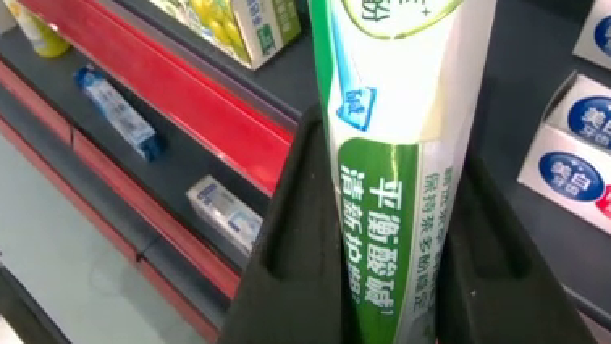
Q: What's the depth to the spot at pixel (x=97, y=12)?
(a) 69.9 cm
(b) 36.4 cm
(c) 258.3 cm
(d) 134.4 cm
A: (b) 36.4 cm
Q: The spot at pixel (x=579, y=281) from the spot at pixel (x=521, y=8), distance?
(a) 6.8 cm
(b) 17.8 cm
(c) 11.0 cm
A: (b) 17.8 cm
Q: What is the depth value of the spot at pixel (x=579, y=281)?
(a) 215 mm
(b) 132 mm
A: (a) 215 mm
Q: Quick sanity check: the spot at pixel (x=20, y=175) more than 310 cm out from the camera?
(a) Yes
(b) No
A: (b) No
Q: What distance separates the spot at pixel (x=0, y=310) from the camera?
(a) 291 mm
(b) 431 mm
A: (b) 431 mm
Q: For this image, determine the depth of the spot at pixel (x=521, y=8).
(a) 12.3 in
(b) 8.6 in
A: (a) 12.3 in
